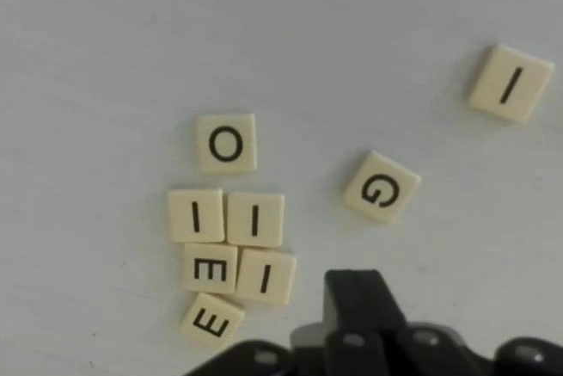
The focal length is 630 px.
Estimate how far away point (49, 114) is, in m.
0.203
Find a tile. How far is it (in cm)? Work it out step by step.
Location: (512, 78)
Opposite edges: (498, 115), (523, 53)
Size in pixels = sqrt((523 - 498)**2 + (115 - 53)**2) = 67 px
Physical size ~ 1.9 cm
Depth = focal length * physical size / size in pixels = 630 * 1.9 / 67 = 17.9 cm
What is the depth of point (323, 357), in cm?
12.5
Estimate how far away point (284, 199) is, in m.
0.207
